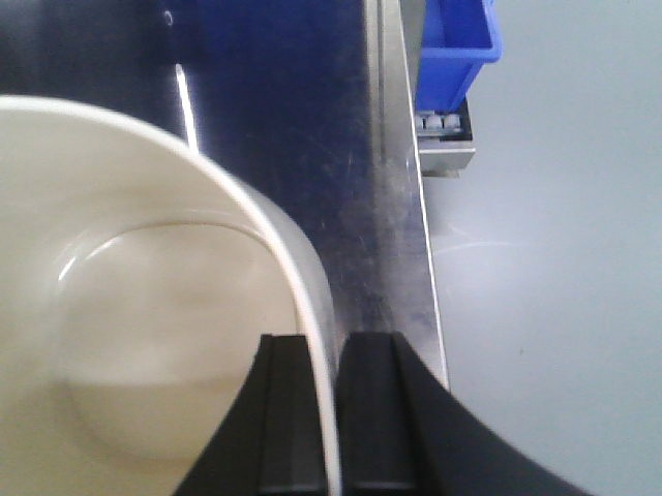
### What's the z-distance of the surface at 63,246 from the camera? (in inches)
7.0

### Need to know the nearer one: the surface at 202,63 or the surface at 369,426.
surface at 369,426

### how far apart the surface at 654,61 and the surface at 219,144
(in inches)
49.3

### Tell me the distance from the viewpoint to the surface at 313,185. (in inches)
12.4

